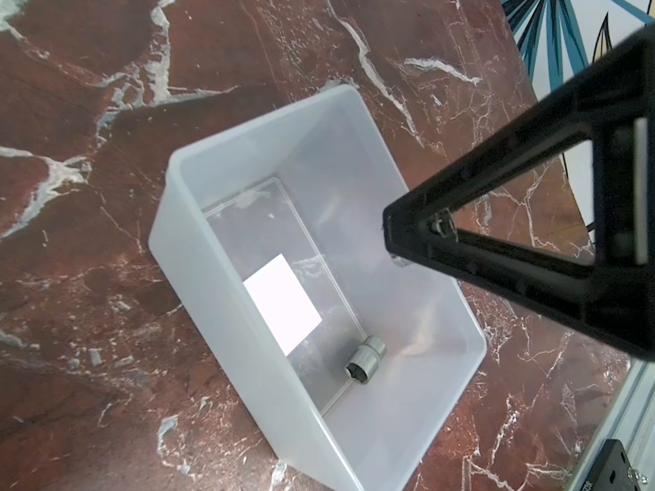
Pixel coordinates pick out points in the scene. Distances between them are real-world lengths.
For the log: distance between the spot at (138, 149) and the spot at (388, 461)? Tell me briefly. Answer: About 7 inches apart.
For the log: distance between the spot at (600, 165) and the spot at (73, 403)? Tell me briefly. Answer: About 8 inches apart.
For the log: distance between the spot at (588, 58) and the spot at (204, 72)? Tell me briefly. Answer: About 21 inches apart.
distance camera the spot at (204, 72)
Tell me briefly. Answer: The spot at (204, 72) sits about 9 inches away.
Which would the camera see as farther away: the spot at (73, 403) or the spot at (138, 149)? Tell me briefly. Answer: The spot at (138, 149), it's more distant.
quick q: the spot at (388, 461) under 15 inches from the cam? True or false? Answer: true
Guess how far the spot at (588, 58) is from the lens. Tell me briefly. Answer: It's 22 inches away.
